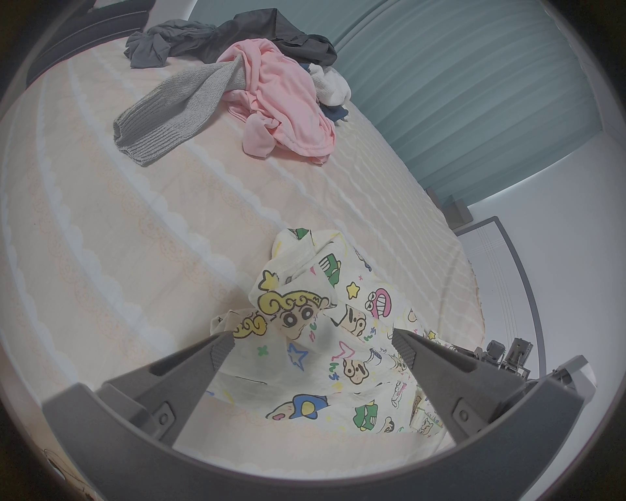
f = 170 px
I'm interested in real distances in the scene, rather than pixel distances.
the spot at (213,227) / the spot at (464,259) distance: 105.6 cm.
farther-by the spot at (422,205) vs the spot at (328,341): 65.1 cm.
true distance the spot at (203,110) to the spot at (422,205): 97.2 cm.
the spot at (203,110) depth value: 15.1 cm.
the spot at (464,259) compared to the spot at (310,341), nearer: The spot at (310,341).
